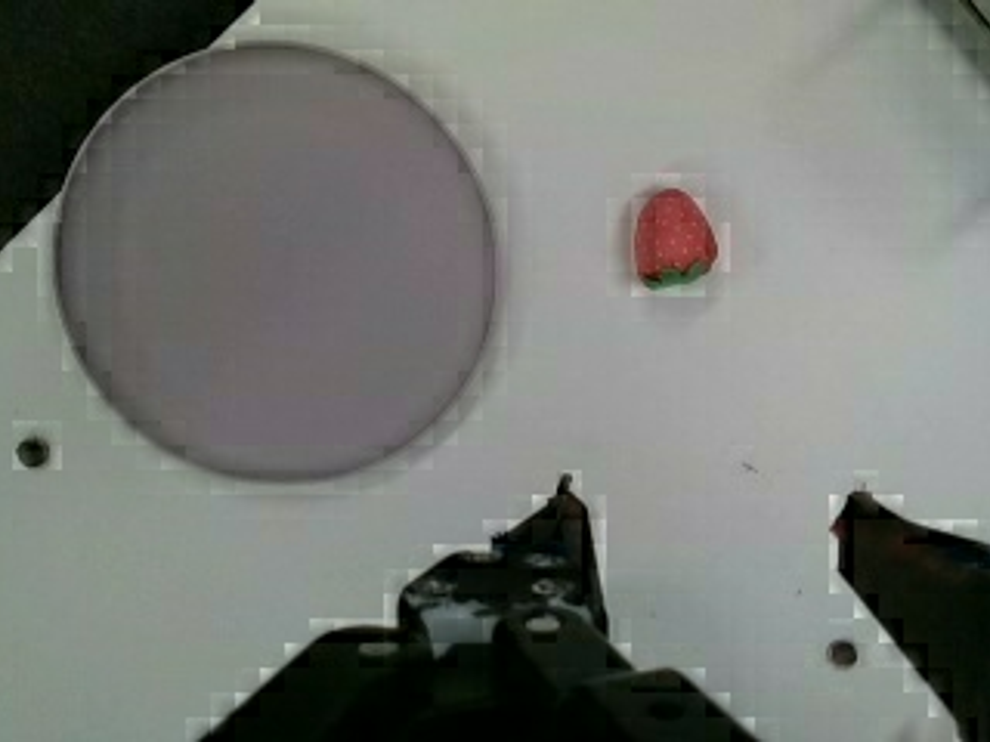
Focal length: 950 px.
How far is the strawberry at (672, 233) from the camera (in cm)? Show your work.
Physical size ≈ 4.9 cm
Opposite edges: (669, 189), (677, 278)
Apparent size = √((677 − 669)² + (278 − 189)²) = 89 px
Depth = focal length × physical size / apparent size = 950 × 4.9 / 89 = 52.3 cm
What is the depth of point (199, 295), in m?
0.485
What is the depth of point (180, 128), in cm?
48.3
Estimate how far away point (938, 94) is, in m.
0.518
